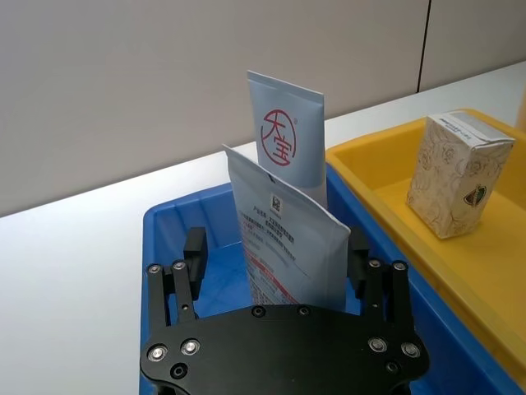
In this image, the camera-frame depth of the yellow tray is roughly 275 mm.
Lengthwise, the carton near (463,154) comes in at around 105 mm.
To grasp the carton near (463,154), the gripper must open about 68 mm.
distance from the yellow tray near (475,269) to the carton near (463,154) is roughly 101 mm
